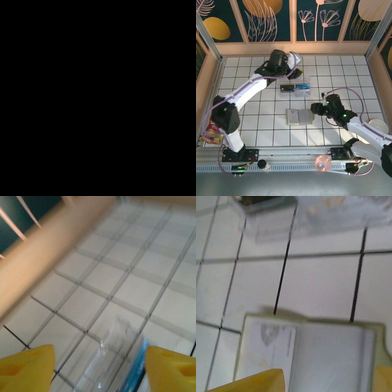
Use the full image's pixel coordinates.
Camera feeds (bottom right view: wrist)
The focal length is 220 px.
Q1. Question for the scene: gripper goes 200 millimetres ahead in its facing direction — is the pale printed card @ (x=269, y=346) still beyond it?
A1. No

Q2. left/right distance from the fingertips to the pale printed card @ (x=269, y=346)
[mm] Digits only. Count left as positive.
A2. +59

